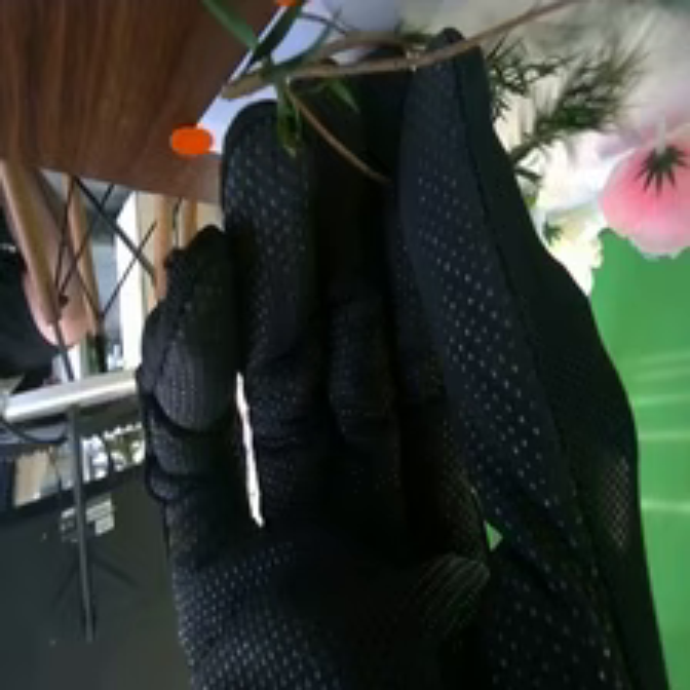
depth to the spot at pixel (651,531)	42.1 inches
